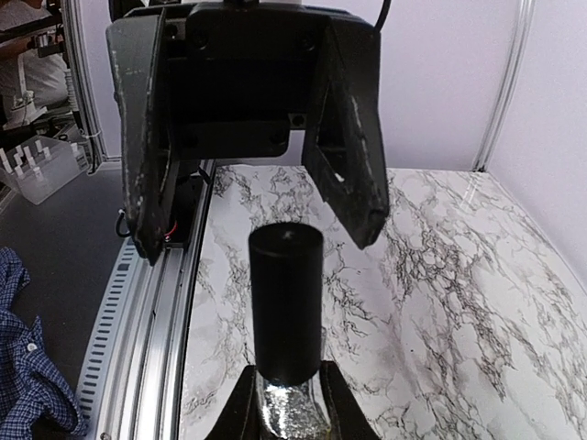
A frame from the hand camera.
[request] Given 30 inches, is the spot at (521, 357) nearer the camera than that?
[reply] Yes
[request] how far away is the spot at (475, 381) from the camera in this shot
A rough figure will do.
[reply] Roughly 12 inches from the viewpoint.
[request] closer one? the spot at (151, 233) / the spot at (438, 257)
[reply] Should be the spot at (151, 233).
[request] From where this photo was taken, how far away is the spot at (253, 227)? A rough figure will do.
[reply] Depth: 21 inches.
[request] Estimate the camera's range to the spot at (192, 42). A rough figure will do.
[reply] Depth: 4 inches.
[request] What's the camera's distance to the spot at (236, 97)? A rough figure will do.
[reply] I'd say 5 inches.
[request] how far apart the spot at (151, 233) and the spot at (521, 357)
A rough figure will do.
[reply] Roughly 19 inches.
